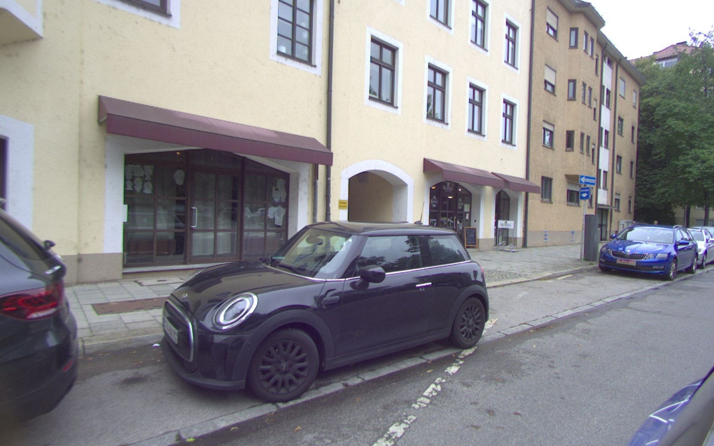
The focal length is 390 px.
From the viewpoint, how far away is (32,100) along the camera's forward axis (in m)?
6.24

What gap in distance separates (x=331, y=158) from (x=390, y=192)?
135 inches

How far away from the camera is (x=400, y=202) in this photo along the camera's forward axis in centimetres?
1323

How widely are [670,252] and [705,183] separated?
29.1 meters

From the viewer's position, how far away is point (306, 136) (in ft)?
32.5

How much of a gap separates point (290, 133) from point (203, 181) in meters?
2.34

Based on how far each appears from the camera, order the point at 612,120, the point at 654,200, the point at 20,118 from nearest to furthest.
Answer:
the point at 20,118 → the point at 612,120 → the point at 654,200

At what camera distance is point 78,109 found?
667cm

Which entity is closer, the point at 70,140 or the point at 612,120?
the point at 70,140

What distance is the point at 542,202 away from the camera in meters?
20.2

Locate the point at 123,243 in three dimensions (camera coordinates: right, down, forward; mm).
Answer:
(-4611, 384, 7649)

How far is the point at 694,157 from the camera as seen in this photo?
2741 cm

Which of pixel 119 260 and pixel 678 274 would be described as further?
pixel 678 274

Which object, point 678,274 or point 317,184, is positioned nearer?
point 317,184

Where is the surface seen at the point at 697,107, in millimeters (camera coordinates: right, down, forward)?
(24877, -8156, 29518)

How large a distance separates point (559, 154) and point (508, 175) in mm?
6503

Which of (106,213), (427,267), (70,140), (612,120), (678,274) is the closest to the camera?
(427,267)

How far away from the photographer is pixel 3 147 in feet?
20.7

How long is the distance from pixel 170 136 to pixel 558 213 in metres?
20.5

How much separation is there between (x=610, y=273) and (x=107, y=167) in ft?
42.0

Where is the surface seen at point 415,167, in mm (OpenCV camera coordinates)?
(1932, -1778, 13171)

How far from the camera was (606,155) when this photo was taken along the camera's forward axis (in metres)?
27.7

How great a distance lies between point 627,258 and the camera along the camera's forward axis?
37.0 ft
